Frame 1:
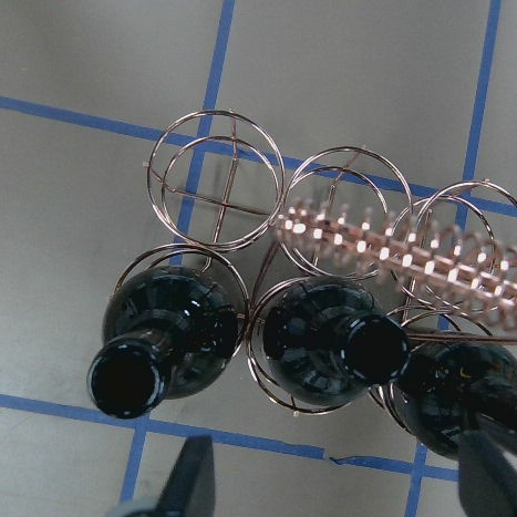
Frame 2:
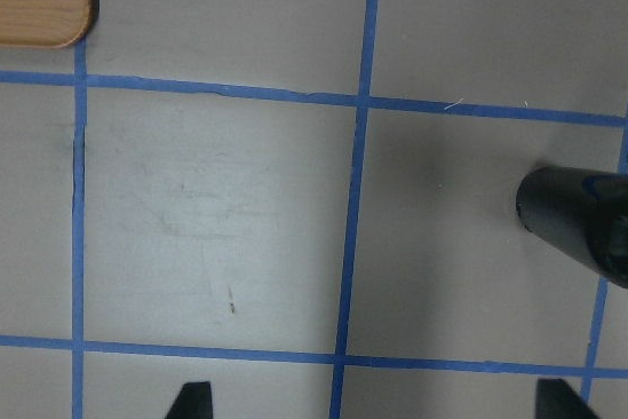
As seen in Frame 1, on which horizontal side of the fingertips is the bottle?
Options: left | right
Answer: left
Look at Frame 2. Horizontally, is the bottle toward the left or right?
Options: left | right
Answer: right
